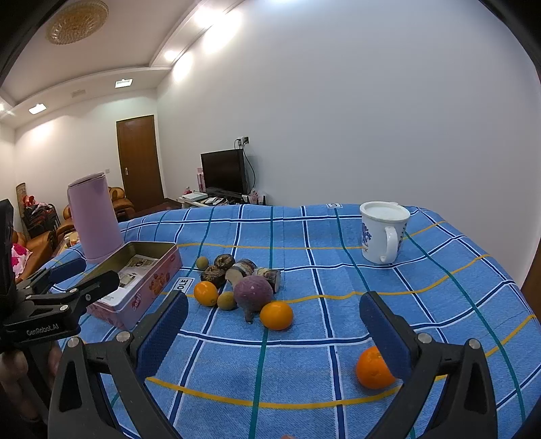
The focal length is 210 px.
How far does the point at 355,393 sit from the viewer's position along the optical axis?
0.145 metres

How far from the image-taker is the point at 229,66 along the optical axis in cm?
164.9

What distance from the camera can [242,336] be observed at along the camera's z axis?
0.231 meters

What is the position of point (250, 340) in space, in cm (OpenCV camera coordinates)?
(-2.7, 12.9, 22.5)

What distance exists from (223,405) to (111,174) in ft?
14.964

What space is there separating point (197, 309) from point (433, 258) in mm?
414

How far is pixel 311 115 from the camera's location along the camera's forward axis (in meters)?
1.309

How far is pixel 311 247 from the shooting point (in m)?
0.432

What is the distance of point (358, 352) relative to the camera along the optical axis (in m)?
0.190

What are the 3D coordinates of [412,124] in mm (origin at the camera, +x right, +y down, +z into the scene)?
(791, -614, 863)

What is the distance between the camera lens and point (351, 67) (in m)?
0.952

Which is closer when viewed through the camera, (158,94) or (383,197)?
(383,197)

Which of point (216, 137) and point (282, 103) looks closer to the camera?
point (282, 103)

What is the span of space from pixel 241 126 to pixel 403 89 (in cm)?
150.3

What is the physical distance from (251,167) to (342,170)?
878 millimetres

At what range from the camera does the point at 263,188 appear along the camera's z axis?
1.889 meters

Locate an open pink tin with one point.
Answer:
[135,283]

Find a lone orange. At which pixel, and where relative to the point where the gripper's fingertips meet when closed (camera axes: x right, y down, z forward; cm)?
[373, 368], offset (9.0, 8.7, 1.3)

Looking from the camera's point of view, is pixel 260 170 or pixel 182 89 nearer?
pixel 260 170
